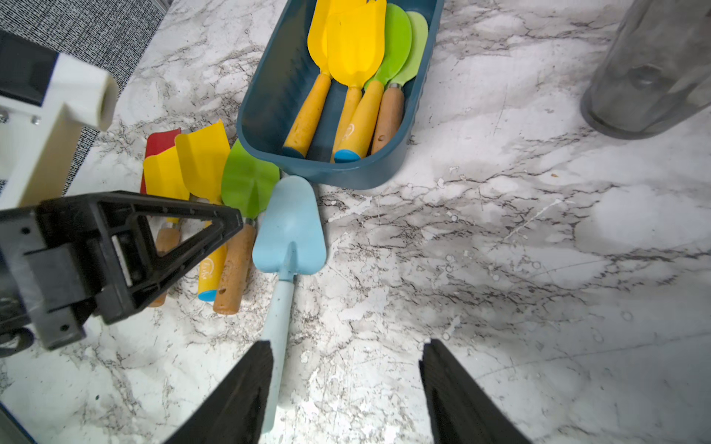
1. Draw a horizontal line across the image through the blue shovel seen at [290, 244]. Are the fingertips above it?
no
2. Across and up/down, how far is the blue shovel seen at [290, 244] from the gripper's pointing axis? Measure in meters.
left: 0.055 meters, down: 0.041 meters
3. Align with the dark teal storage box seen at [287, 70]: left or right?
left
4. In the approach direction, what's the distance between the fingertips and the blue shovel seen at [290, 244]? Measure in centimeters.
13.7 centimeters
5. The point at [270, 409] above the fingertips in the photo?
no
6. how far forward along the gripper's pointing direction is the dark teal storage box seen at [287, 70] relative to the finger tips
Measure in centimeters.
24.7 centimeters
